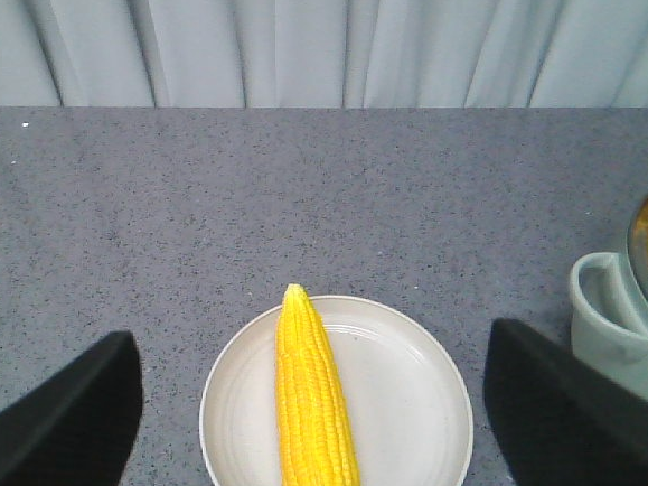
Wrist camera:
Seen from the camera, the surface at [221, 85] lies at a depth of 70 centimeters.
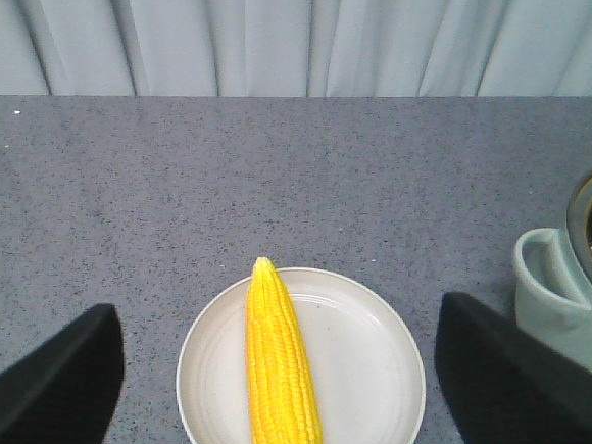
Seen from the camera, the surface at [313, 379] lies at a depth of 43 centimeters.
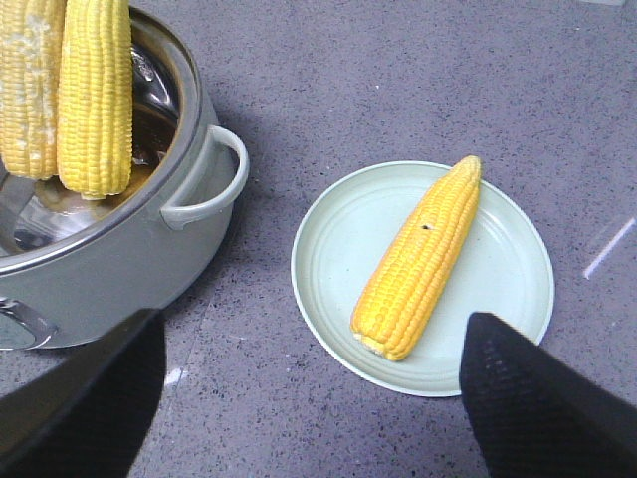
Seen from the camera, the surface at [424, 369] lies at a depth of 35 centimeters.
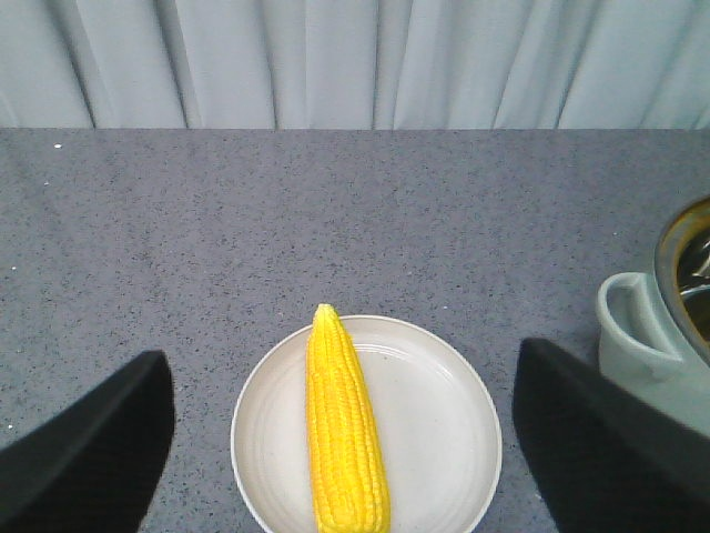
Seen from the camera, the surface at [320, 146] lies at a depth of 70 centimeters.
